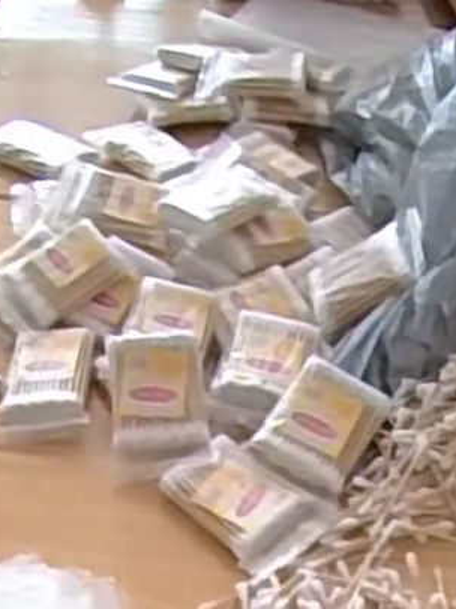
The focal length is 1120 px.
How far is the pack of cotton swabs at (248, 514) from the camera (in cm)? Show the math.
Opposite edges: (185, 458), (292, 561)
True span ≈ 8.0 cm
Apparent span = √((292 − 185)² + (561 − 458)²) = 149 px
Distance from the camera = focal length × true span / apparent span = 1120 × 8.0 / 149 = 60.1 cm
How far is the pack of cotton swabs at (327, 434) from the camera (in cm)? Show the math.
Opposite edges: (350, 375), (288, 476)
True span ≈ 6.7 cm
Apparent span = √((350 − 288)² + (476 − 375)²) = 119 px
Distance from the camera = focal length × true span / apparent span = 1120 × 6.7 / 119 = 63.1 cm
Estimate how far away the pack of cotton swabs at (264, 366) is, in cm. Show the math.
Opposite edges: (282, 317), (246, 408)
True span ≈ 5.9 cm
Apparent span = √((282 − 246)² + (408 − 317)²) = 98 px
Distance from the camera = focal length × true span / apparent span = 1120 × 5.9 / 98 = 67.4 cm
